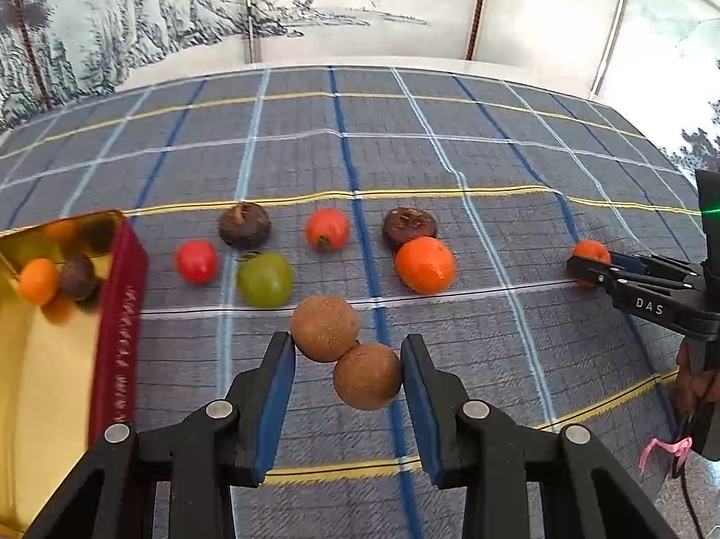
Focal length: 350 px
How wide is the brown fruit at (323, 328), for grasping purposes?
It's about 2.3 centimetres across.
